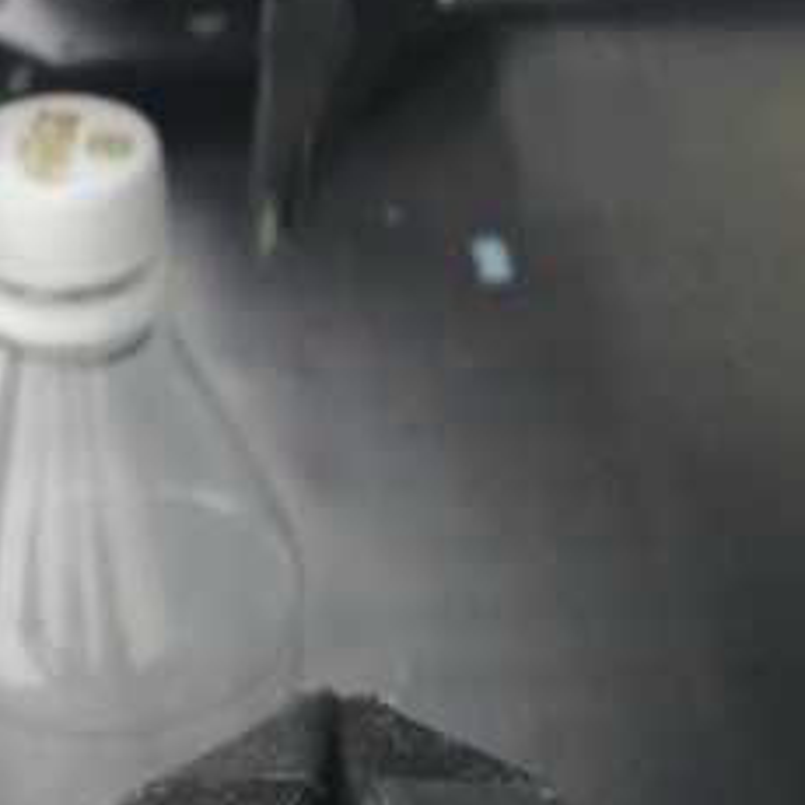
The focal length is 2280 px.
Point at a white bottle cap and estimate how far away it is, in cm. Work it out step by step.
Position in the image: (64, 190)
Endpoints: (63, 96), (63, 348)
Apparent size = 348 − 96 = 252 px
True size ≈ 3.8 cm
Depth = focal length × true size ÷ apparent size = 2280 × 3.8 ÷ 252 = 34.4 cm
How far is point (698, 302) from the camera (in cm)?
64.8
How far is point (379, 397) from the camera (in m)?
0.62
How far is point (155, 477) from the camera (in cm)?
36.8
